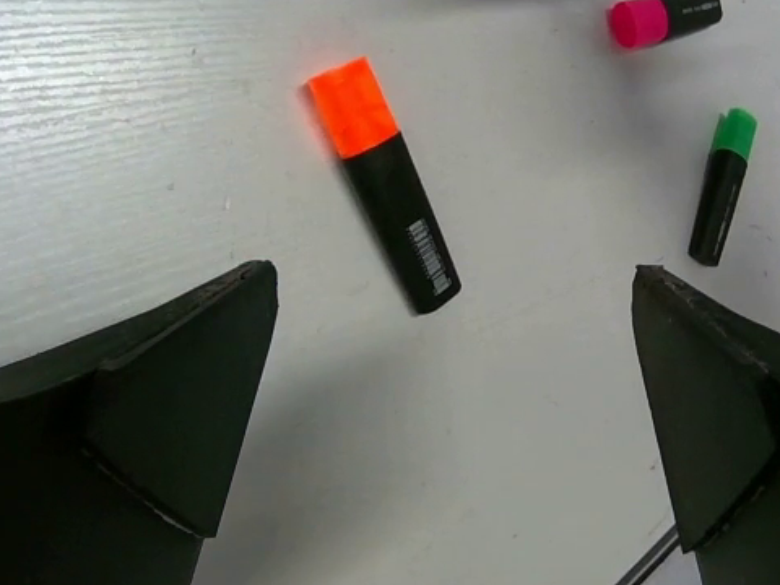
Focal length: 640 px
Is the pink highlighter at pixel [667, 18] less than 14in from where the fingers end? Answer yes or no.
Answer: yes
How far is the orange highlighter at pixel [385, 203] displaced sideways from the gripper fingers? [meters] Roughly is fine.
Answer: About 0.03m to the left, I think.
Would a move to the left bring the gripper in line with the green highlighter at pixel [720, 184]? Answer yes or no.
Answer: no
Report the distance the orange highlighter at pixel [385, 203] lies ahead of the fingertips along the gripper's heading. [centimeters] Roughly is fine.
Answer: 8cm from the fingertips.
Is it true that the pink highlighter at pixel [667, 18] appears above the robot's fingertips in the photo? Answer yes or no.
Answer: Yes.
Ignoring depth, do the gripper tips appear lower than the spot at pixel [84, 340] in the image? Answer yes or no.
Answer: No.
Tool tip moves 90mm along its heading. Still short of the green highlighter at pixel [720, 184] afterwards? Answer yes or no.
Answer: yes
